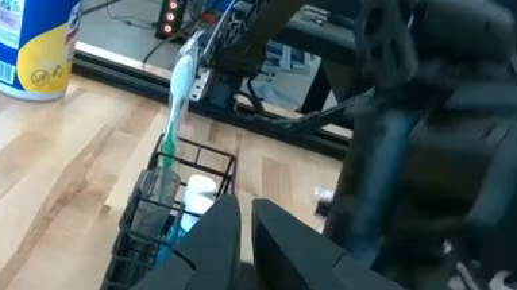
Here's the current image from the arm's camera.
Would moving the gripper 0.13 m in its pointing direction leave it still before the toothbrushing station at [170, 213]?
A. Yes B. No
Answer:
A. Yes
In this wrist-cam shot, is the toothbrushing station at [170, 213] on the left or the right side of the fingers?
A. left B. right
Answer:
A. left
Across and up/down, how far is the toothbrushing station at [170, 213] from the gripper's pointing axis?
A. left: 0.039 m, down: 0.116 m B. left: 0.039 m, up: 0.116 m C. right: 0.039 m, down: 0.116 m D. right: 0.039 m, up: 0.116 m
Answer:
A. left: 0.039 m, down: 0.116 m
